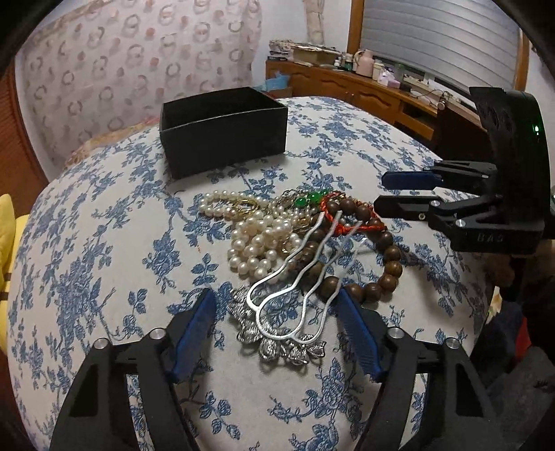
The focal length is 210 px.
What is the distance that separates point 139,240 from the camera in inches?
5.82

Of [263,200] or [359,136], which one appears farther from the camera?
[359,136]

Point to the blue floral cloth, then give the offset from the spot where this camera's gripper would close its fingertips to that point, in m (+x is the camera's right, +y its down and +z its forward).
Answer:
(104, 260), offset (-0.142, -0.014, 0.002)

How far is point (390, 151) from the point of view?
266 millimetres

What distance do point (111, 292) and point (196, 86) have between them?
214.1 centimetres

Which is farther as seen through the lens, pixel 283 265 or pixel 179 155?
pixel 179 155

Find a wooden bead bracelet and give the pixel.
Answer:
(389, 257)

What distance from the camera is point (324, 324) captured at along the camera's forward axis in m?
0.117

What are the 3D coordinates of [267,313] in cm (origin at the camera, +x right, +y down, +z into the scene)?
(-0.6, 4.6, 12.0)

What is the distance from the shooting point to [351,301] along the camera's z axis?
3.76 inches

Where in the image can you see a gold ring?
(245, 206)

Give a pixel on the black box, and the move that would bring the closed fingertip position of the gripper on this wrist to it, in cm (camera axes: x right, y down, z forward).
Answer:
(222,132), offset (-5.1, -13.3, 5.0)

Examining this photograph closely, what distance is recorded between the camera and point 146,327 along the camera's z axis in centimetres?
10.6

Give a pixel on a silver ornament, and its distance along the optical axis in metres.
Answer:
[274,343], 0.105 metres

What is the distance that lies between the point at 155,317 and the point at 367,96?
61.53 inches

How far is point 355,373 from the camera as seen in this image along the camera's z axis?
9.7 centimetres

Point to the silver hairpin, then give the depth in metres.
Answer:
(258, 313), 0.110 metres

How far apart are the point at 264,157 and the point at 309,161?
0.050 metres

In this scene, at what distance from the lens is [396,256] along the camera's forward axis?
138 mm

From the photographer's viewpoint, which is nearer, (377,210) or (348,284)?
(348,284)

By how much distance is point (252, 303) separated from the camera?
11.4 centimetres

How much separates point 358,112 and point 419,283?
0.390 meters

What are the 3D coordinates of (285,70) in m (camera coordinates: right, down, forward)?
(0.083, -1.554, 1.569)
